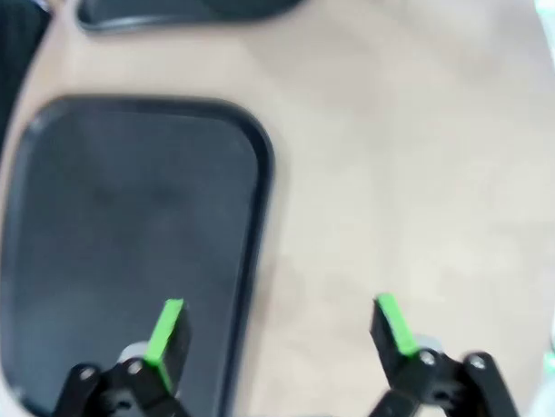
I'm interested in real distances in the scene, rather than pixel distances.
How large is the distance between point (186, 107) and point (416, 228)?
8.30 inches

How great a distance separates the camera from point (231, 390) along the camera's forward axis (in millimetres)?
227

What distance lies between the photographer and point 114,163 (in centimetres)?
26.0

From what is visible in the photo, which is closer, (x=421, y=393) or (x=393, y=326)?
(x=421, y=393)

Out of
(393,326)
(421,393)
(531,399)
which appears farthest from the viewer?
(531,399)

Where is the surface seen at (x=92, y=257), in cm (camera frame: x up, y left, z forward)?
(-4.2, 16.1, 25.2)

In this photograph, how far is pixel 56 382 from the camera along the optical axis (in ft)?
0.792

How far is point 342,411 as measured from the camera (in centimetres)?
23.2

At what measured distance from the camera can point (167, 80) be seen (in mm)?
270

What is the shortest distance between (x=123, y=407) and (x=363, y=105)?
0.847 feet

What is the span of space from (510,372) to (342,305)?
0.615ft

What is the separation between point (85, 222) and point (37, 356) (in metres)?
0.156

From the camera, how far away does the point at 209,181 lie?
25.4 centimetres

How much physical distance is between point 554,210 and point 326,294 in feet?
0.788

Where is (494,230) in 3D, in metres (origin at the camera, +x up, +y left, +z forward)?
(-0.018, -0.187, 0.240)

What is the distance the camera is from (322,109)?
258mm

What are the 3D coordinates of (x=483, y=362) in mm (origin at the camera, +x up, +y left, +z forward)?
(-49, -66, 83)

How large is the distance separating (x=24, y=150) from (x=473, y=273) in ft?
1.429

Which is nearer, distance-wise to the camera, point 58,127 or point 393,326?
point 393,326

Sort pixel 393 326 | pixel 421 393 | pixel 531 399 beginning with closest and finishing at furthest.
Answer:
1. pixel 421 393
2. pixel 393 326
3. pixel 531 399

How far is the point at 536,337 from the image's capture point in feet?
0.746

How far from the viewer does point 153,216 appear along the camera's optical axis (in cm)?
25.3
